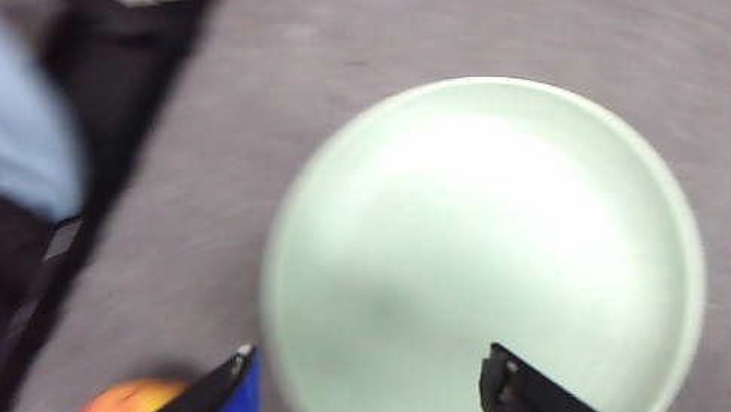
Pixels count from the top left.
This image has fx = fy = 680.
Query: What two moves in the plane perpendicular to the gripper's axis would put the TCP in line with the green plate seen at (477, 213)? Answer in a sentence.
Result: In the gripper's own frame, pointing the fingers straight at the green plate seen at (477, 213) calls for a shift of 53 mm right and 41 mm down.
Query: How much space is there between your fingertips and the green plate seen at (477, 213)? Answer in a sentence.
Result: From the fingertips, the distance to the green plate comes to 224 mm.
